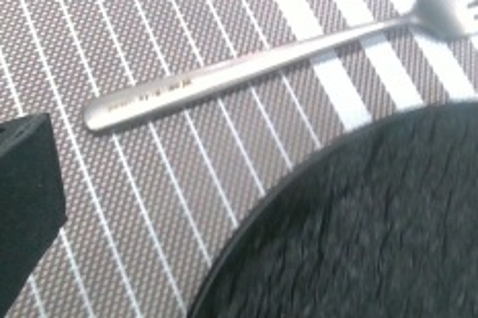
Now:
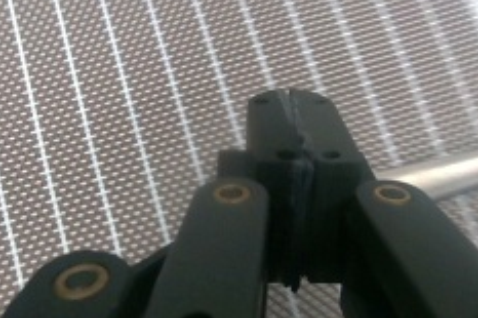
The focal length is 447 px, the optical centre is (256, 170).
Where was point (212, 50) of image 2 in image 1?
[61, 0]
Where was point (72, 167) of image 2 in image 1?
out of view
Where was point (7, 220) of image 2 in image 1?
out of view
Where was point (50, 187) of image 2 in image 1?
out of view
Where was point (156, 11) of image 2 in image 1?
out of view
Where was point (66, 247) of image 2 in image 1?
out of view
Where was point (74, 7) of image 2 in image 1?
out of view
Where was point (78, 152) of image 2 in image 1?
out of view
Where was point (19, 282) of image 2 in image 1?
out of view
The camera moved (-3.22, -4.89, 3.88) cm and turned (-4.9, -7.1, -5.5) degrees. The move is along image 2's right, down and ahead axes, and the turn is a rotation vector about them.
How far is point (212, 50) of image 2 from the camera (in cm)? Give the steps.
In image 1: (61, 0)
Lens distortion: small
Without the rotation = (61, 0) rotated by (4.9, 7.1, 5.5) degrees = (136, -52)
Shift in y = -52 - 50 = -102 px
Pixels from centre = -52 - 170 = -222 px
Depth = (focal length * move down - pixels from centre * move ahead) / shift = (447 * (-4.89) - (-222) * 3.88) / (-102) = (-2185.83 - (-861.36)) / (-102) = -1324.47 / (-102) = 13.0 cm
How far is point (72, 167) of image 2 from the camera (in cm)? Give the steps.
In image 1: out of view, so can't triangulate
Estimated depth ~ 11.8 cm
